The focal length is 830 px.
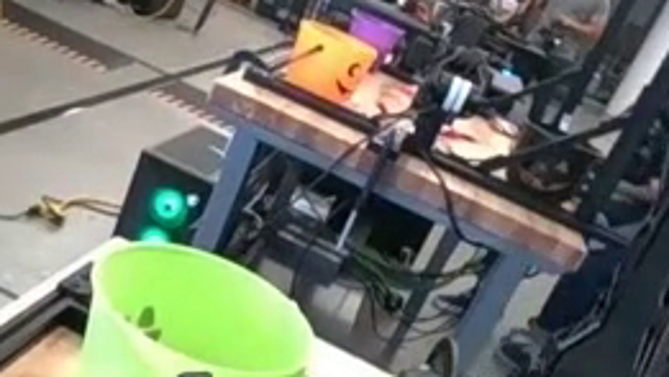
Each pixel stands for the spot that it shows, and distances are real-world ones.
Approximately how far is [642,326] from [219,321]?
278 mm

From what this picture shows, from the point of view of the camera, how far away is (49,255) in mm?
2510

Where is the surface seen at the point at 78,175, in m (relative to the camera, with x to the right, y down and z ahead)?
(-1.008, -0.050, 3.182)

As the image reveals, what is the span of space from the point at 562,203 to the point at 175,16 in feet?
15.11

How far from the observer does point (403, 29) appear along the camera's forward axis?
2.07 meters

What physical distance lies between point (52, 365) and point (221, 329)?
126 millimetres

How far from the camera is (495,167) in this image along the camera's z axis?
178.4 cm

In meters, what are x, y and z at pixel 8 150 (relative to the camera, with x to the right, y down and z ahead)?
(-1.263, -0.151, 3.121)

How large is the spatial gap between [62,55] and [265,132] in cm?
331.0

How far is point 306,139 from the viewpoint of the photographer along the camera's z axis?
1640 millimetres

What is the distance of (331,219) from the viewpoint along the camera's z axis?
2766 millimetres

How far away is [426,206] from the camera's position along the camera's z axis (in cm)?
163.4

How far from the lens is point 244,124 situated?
5.446ft

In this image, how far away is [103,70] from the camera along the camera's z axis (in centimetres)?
464.1

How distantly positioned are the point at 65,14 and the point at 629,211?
176.00 inches

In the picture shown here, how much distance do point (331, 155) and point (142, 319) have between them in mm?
1096

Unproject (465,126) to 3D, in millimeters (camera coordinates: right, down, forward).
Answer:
(300, -140, 2036)

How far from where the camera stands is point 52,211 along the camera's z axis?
278.0 centimetres
